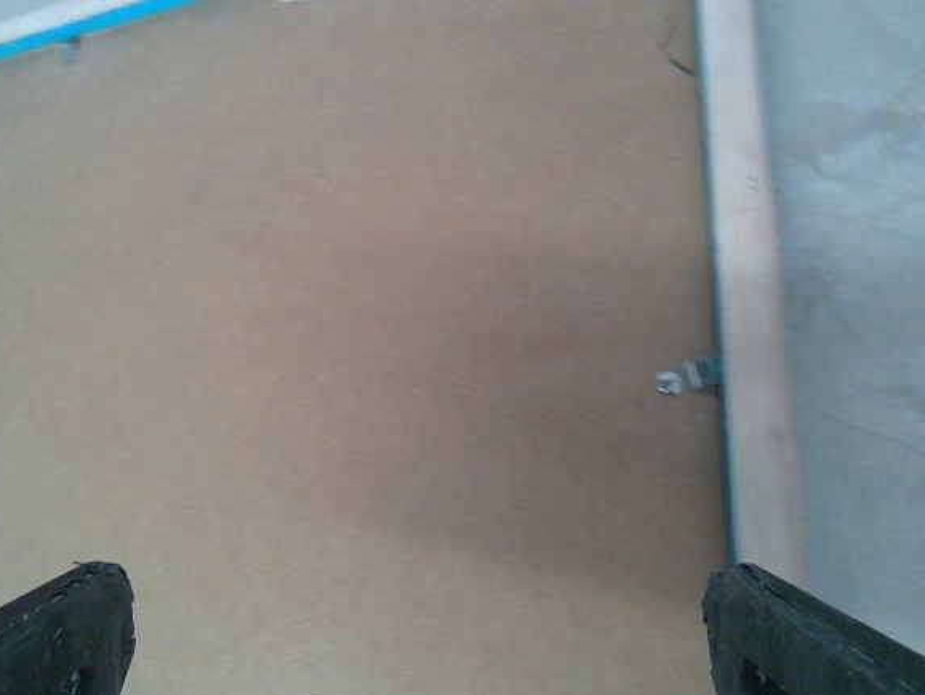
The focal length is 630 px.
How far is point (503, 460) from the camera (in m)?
0.190
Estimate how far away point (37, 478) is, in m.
0.249
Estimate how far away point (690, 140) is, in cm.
19.4
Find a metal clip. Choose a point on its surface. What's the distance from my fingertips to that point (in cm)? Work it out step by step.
Where the fingertips would meet: at (417, 599), depth ≈ 9.6 cm
Metal clip: at (703, 372), depth ≈ 17.6 cm
Forward = object depth − fingertip depth = 17.6 − 9.6 = 8.0 cm
Right of the fingertips ≈ 8.1 cm
Down from the fingertips ≈ -3.6 cm
Straight-line distance = √(forward² + right² + down²) = √(8.0² + 8.1² + (-3.6)²) = 11.9 cm
